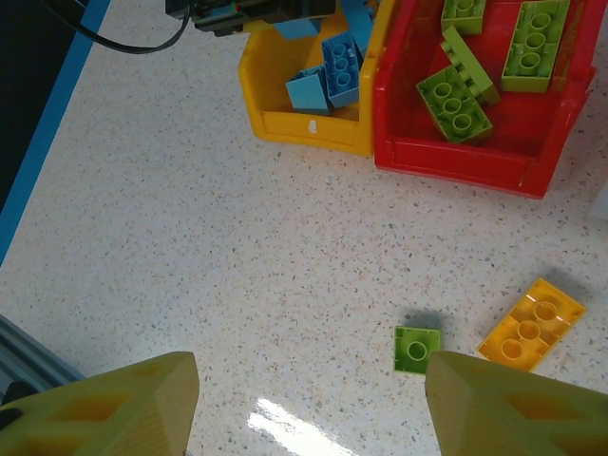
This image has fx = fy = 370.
Looking down the gripper's axis, how far ahead of the tips is the blue brick @ (296,28)? Answer in a sentence.
The fingertips would come level with the blue brick @ (296,28) after a forward move of 234 mm.
Looking down the gripper's axis, how far ahead of the tips is the blue lego @ (307,87)? Answer in a sentence.
The fingertips would come level with the blue lego @ (307,87) after a forward move of 286 mm.
Looking down the gripper's axis, how far ahead of the tips is the green lego @ (537,35)? Answer in a sentence.
The fingertips would come level with the green lego @ (537,35) after a forward move of 240 mm.
How far is the blue lego @ (307,87) laterally from where the fingertips are? Answer in a sentence.
The sideways correction needed to align the end effector with the blue lego @ (307,87) is 1 mm to the left.
What translation, sideways and vertical only, points the jaws at the blue brick @ (296,28)? Answer in a sentence.
The planar move that aligns the end effector with the blue brick @ (296,28) is 9 mm to the left and 85 mm up.
What left-right shift would put the TCP in line with the green lego @ (537,35)? Answer in a sentence.
In the left-right direction, the green lego @ (537,35) is displaced from the claw by 168 mm to the right.
